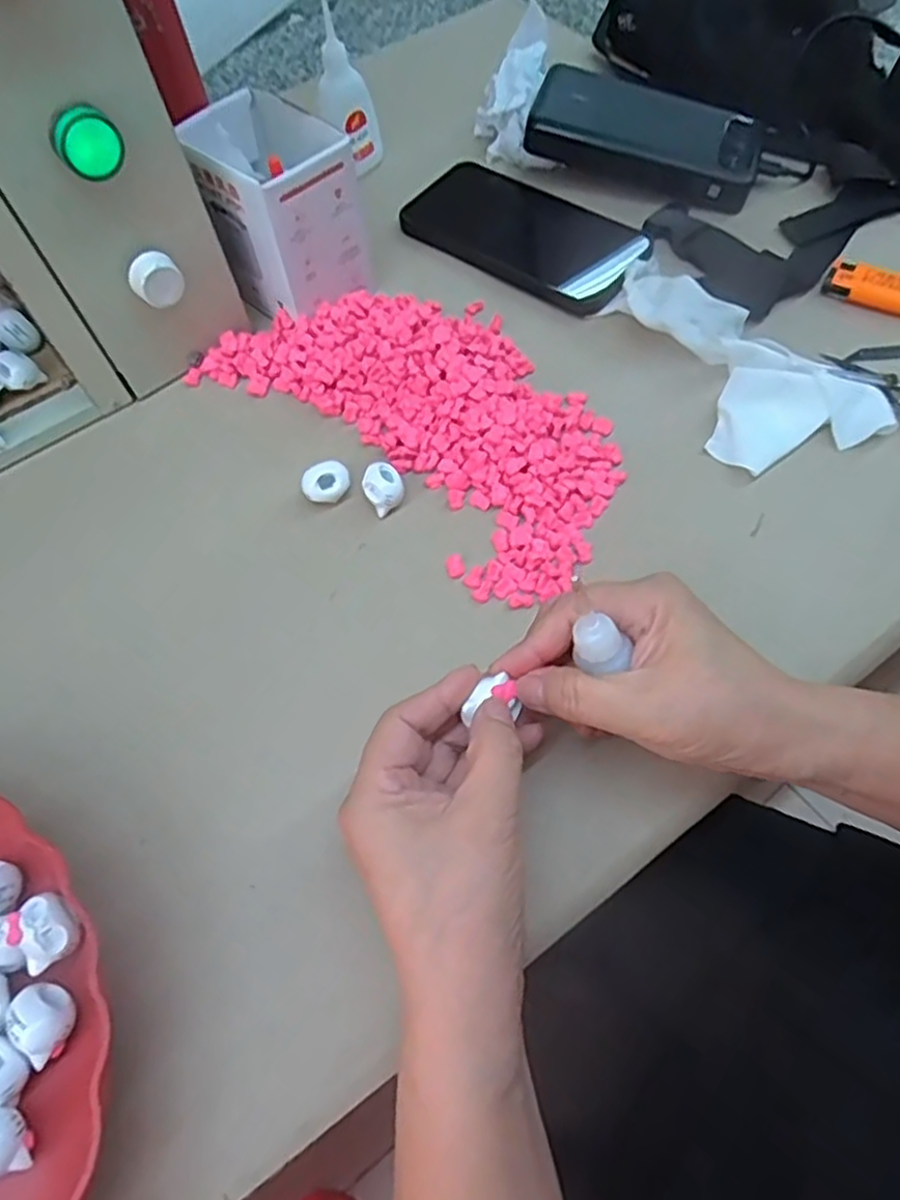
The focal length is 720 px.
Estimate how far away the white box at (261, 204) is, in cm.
43.8
